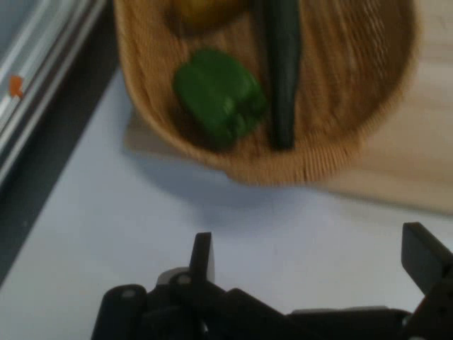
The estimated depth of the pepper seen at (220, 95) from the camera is 37.2 cm.
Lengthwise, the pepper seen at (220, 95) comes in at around 9.0 cm.
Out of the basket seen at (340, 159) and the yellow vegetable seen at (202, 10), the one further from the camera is the yellow vegetable.
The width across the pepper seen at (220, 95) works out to 6.4 cm.
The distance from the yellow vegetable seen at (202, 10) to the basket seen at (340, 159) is 20.9 cm.
